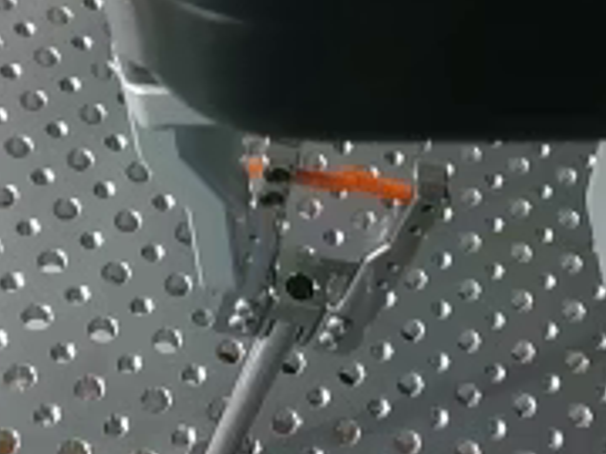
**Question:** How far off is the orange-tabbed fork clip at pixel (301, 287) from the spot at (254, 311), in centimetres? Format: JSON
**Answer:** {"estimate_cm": 1.2}

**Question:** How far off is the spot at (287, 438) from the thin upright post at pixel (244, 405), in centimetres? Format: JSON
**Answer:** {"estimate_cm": 7.0}

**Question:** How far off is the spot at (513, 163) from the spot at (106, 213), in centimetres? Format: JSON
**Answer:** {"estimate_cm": 15.6}

